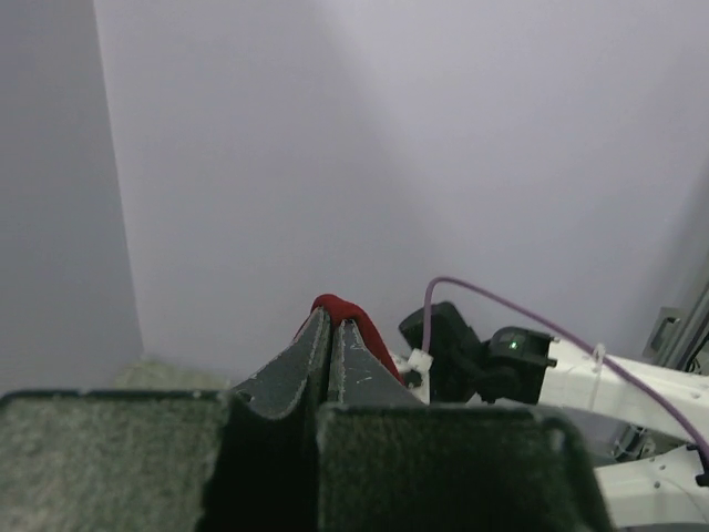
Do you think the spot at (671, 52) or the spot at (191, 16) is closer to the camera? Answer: The spot at (671, 52)
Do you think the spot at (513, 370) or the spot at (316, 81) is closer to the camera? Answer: The spot at (513, 370)
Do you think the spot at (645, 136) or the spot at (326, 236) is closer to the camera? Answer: The spot at (645, 136)
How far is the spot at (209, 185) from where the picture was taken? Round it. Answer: 77 centimetres
